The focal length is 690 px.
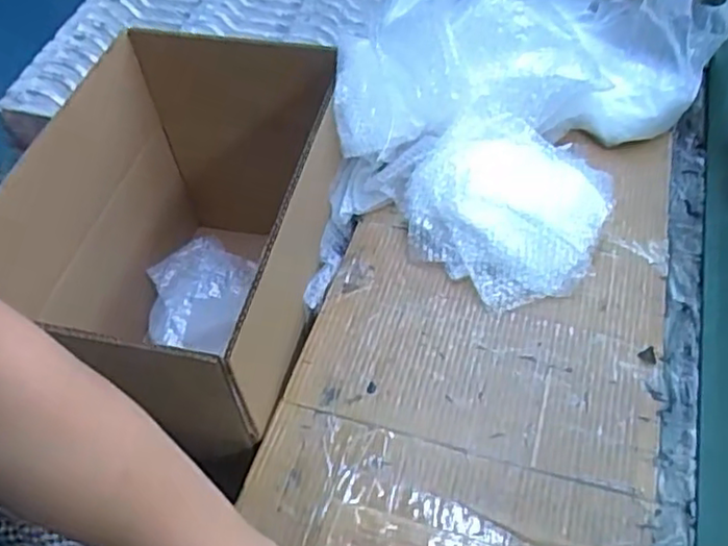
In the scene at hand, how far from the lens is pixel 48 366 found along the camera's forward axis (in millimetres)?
339

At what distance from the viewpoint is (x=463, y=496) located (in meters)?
0.566

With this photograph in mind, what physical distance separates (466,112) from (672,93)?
0.765 feet

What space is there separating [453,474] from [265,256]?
23.7 cm

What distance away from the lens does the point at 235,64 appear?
2.522ft

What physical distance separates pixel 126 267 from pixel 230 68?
0.447 m

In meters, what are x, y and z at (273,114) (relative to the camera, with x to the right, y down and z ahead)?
(-0.105, -0.186, 0.813)

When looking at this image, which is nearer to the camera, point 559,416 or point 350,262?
point 559,416

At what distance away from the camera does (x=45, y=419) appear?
0.335 m

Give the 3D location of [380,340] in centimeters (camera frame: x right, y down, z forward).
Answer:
(1.6, 6.3, 65.9)

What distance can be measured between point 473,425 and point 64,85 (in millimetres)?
797

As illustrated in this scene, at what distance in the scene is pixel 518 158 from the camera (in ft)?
2.265

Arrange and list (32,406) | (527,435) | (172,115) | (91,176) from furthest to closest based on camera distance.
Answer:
(91,176) > (172,115) > (527,435) > (32,406)

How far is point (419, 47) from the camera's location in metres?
0.721

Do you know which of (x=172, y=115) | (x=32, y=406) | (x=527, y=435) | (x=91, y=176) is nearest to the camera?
(x=32, y=406)

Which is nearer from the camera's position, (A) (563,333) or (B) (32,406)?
(B) (32,406)

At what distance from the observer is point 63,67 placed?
1.059 meters

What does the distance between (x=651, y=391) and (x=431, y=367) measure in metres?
0.196

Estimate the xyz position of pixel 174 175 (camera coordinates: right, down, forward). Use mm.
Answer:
(-260, -134, 970)

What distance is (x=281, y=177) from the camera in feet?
2.940

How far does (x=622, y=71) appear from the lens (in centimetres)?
75.2

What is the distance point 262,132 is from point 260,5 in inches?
16.62

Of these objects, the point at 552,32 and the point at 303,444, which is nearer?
the point at 303,444
